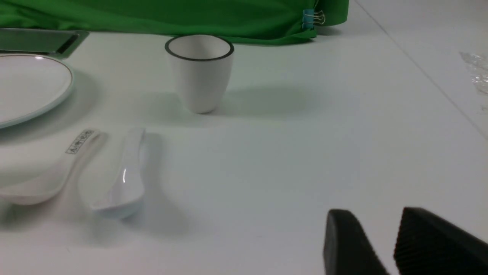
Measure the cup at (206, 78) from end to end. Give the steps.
True size ≈ 9.1 cm
Opposite edges: (196, 34), (214, 108)
Size in the image = √((214 − 196)² + (108 − 34)²) = 76 px
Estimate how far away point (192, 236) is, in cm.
28.2
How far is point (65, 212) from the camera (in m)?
0.29
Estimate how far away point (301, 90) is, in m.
0.49
